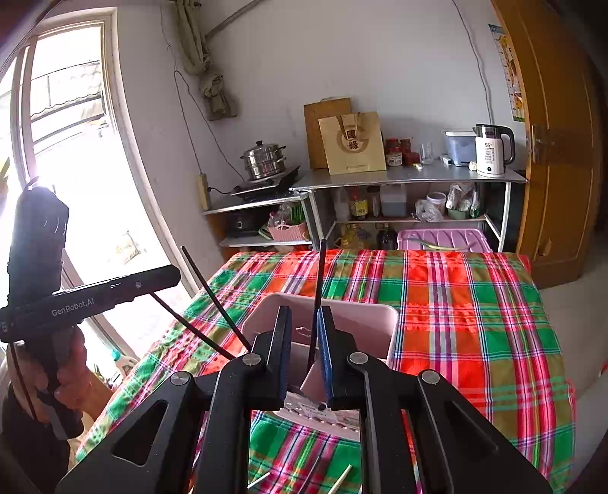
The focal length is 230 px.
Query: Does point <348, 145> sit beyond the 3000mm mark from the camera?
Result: no
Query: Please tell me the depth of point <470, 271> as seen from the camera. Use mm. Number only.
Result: 380
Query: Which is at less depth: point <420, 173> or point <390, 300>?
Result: point <390, 300>
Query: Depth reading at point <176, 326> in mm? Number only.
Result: 457
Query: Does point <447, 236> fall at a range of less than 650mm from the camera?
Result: no
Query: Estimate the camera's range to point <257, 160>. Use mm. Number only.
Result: 1277
